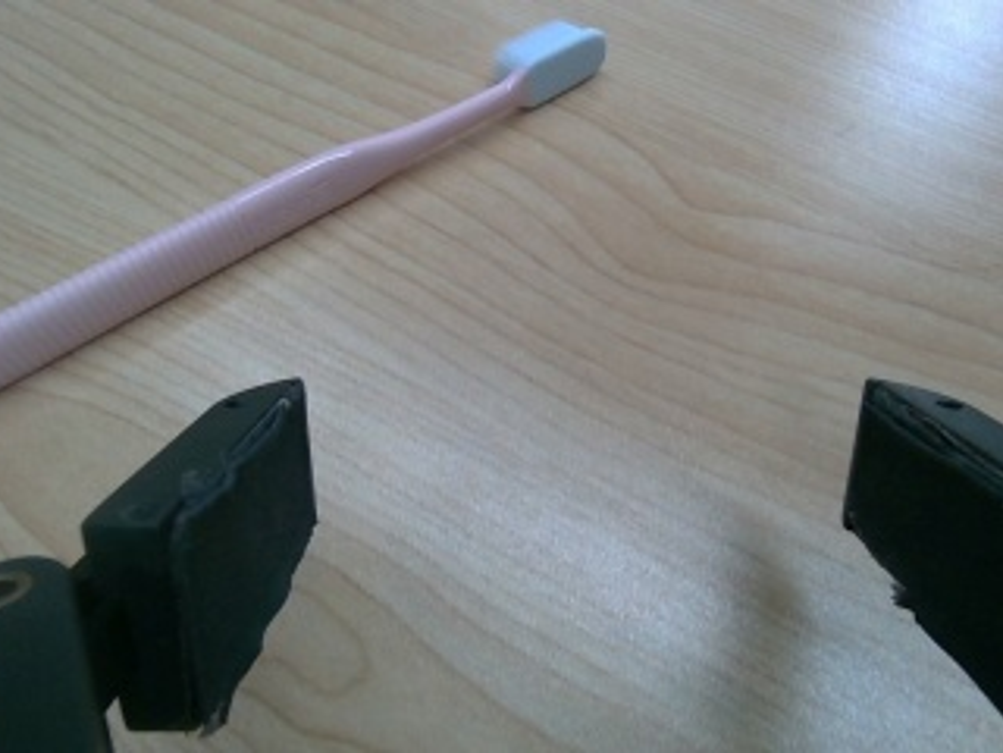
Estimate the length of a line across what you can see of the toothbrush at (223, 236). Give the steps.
Actual size ~ 1.1 cm
Endpoints: (209, 209), (235, 259)
Apparent size = sqrt((235 - 209)**2 + (259 - 209)**2) = 56 px
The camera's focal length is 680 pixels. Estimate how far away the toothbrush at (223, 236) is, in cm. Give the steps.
Depth = focal length * actual size / apparent size = 680 * 1.1 / 56 = 13.4 cm
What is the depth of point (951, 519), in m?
0.073
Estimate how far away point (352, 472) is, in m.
0.123
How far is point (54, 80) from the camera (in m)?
0.177
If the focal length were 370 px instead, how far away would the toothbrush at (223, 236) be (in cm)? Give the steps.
Depth = focal length * actual size / apparent size = 370 * 1.1 / 56 = 7.3 cm
